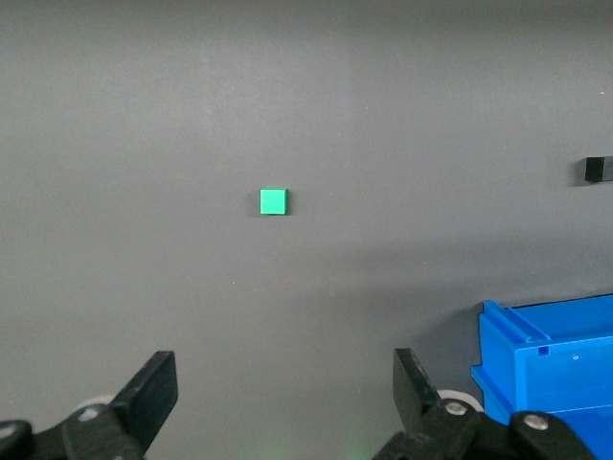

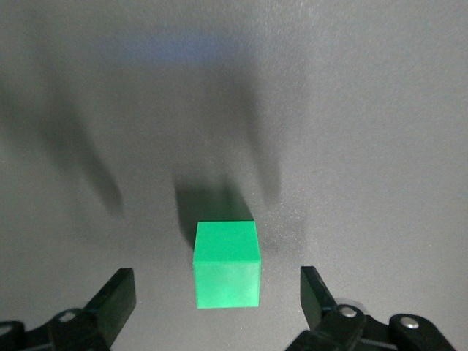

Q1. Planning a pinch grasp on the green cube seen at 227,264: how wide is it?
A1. 1.4 inches

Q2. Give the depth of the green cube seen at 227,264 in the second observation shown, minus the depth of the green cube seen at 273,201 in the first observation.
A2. -16.0 inches

